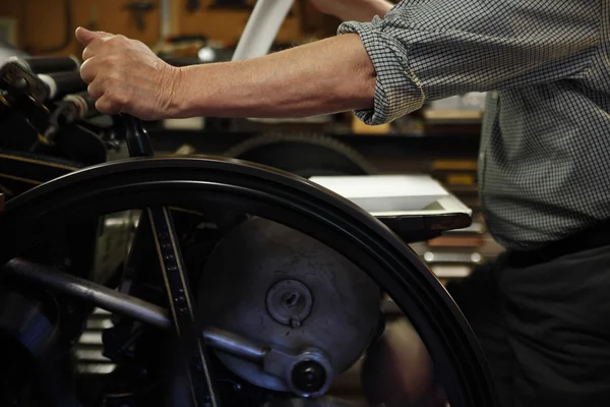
How wide is the black lever handle near x=137, y=137 from the gripper's point of view (inches)? To grasp the black lever handle near x=137, y=137, the gripper must open about 1.0 inches.
Measured side to side, is the shirt cuff larger than 11 inches? No
Now find how far the paper tray near x=410, y=216 is from the shirt cuff near x=388, y=74. (in inches) Measured point to point, the shirt cuff near x=388, y=74 and the paper tray near x=410, y=216 are 6.7 inches apart.
